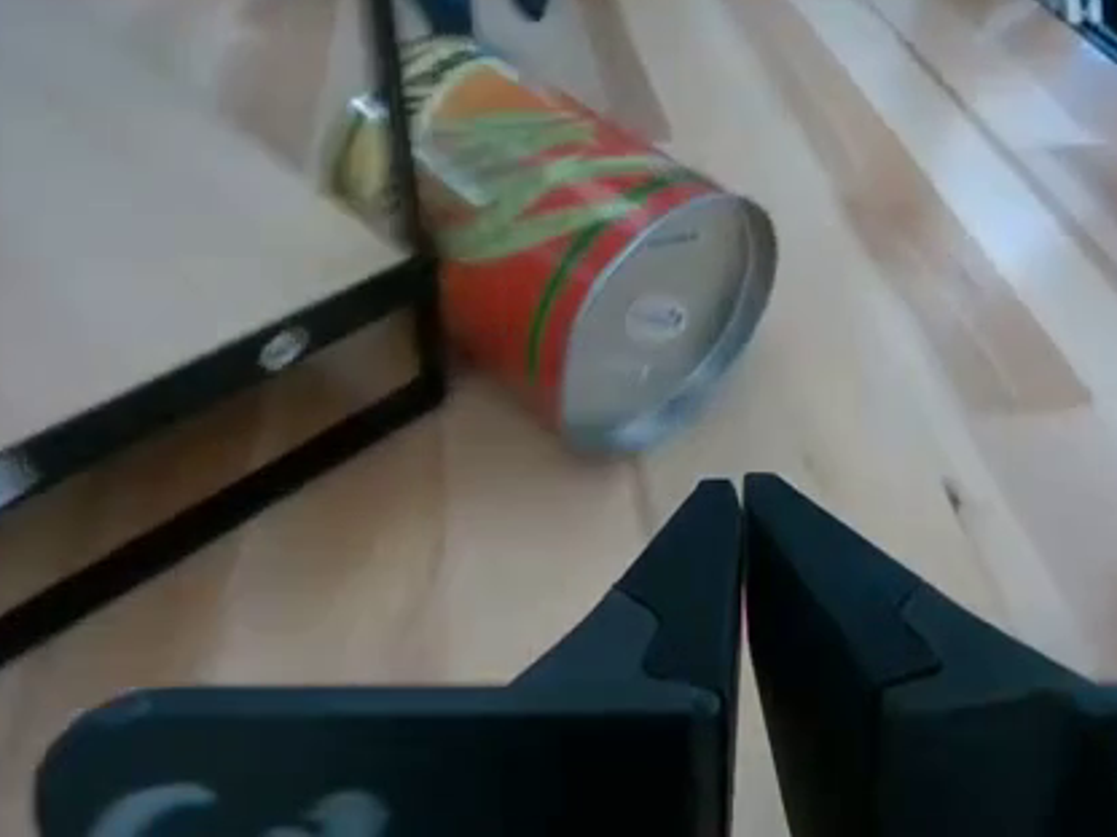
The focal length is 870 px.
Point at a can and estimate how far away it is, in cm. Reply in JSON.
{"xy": [608, 258], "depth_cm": 17.8}
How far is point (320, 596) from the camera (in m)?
0.181
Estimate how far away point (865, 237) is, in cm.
29.3
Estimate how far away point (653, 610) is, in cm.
6.9
